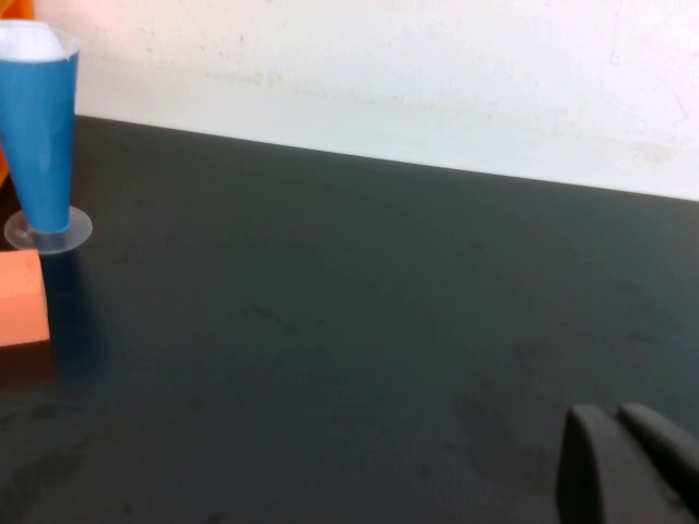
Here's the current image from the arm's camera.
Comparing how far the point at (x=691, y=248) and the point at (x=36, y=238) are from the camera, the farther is the point at (x=691, y=248).
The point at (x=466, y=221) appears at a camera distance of 550mm.
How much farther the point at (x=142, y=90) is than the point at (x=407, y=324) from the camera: 113mm.
